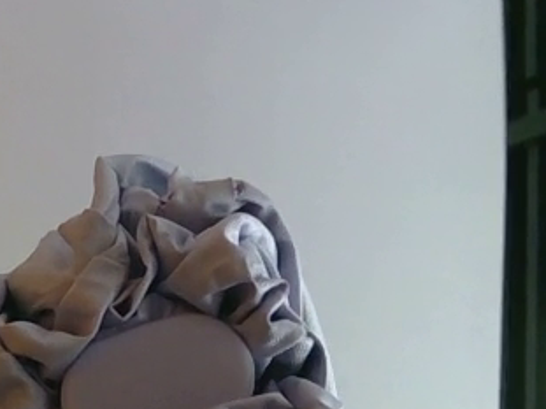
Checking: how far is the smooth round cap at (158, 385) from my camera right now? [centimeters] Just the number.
9.2
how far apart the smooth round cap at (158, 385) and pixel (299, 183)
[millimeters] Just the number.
804
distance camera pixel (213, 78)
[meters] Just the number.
0.874
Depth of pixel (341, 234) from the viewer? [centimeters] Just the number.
90.4
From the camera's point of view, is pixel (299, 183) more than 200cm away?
No.
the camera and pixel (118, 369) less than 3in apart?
No.
